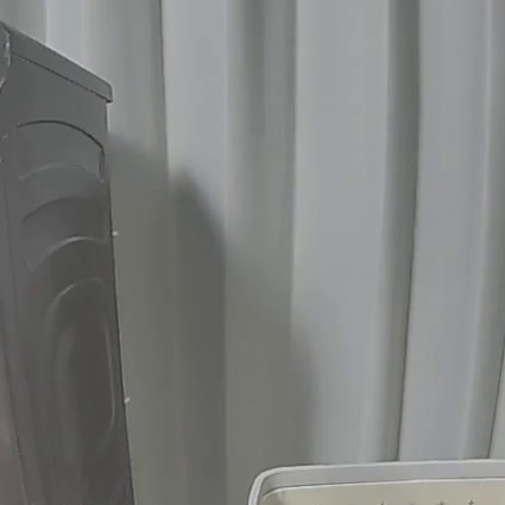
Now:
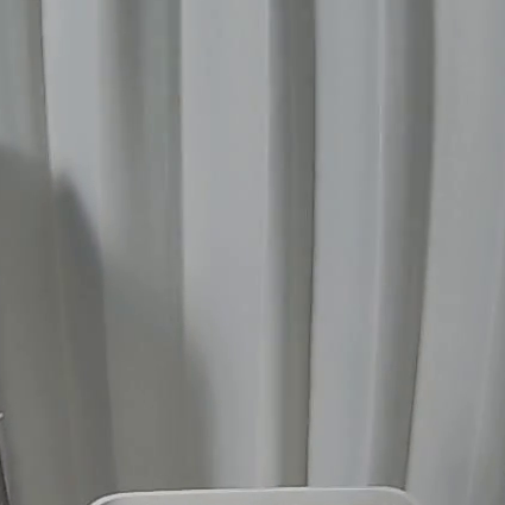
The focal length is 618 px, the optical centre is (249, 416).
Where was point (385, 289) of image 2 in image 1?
[484, 285]
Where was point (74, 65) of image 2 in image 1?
[198, 66]
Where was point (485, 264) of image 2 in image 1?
out of view
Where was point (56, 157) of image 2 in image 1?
[175, 154]
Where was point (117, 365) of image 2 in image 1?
[233, 353]
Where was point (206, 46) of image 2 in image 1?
[322, 55]
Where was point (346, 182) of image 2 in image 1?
[449, 186]
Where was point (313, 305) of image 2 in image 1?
[412, 299]
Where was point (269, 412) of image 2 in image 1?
[374, 399]
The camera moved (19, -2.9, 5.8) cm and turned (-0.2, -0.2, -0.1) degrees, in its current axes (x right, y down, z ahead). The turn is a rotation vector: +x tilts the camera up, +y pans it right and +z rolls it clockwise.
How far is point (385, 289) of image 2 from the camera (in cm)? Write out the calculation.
Same point in image 1: (484, 285)
Lens distortion: too large to triangulate
Depth by eye ≈ 92.4 cm
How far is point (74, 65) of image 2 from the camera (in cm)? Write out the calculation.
Same point in image 1: (198, 66)
Lens distortion: too large to triangulate
Depth by eye ≈ 84.3 cm
